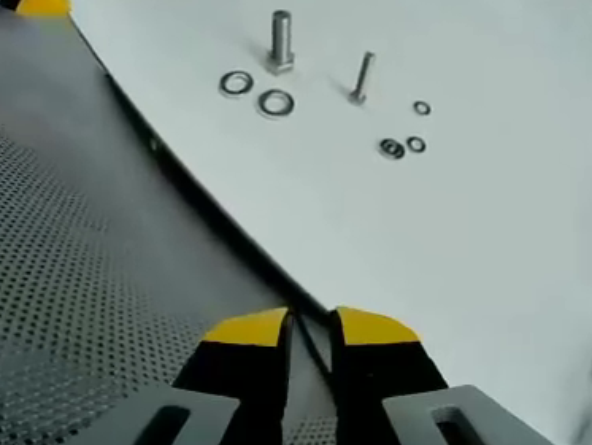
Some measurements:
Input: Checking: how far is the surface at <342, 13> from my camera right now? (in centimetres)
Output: 37.1 cm.
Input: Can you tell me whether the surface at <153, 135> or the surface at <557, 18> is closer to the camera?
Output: The surface at <153, 135>.
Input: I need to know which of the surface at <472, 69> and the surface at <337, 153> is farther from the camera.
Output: The farther one is the surface at <472, 69>.
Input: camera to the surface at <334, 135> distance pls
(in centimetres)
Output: I'd say 30.1 cm.
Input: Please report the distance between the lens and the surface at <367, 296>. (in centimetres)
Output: Around 25.1 cm.
